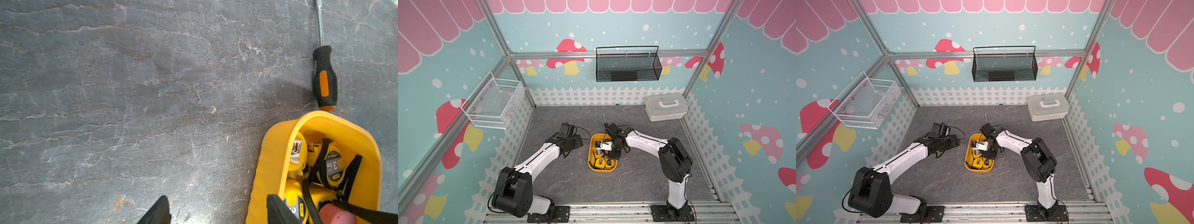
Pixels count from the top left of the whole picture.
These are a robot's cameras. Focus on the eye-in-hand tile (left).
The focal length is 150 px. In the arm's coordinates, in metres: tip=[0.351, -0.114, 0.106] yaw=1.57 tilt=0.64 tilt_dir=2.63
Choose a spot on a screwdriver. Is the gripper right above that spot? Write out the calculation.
Screwdriver: at (324, 78)
Where the gripper would land: (190, 170)
Gap right in the image ≈ 0.200 m
Gap up in the image ≈ 0.119 m
Image right, in the arm's axes = (cos(yaw), sin(yaw)) = (cos(1.57), sin(1.57)) = (0.001, 1.000)
Image up, in the arm's axes = (-sin(yaw), cos(yaw)) = (-1.000, 0.001)
Move = gap right × image right + gap up × image up = 0.200 × (0.001, 1.000) + 0.119 × (-1.000, 0.001) = (-0.119, 0.200) m
New position = tip + move = (0.351, -0.114) + (-0.119, 0.200) = (0.232, 0.086) m
Distance to move = √((-0.119)² + 0.200²) = 0.233 m
Lined up (within 0.02 m)? 0.233 ≥ 0.02, so no
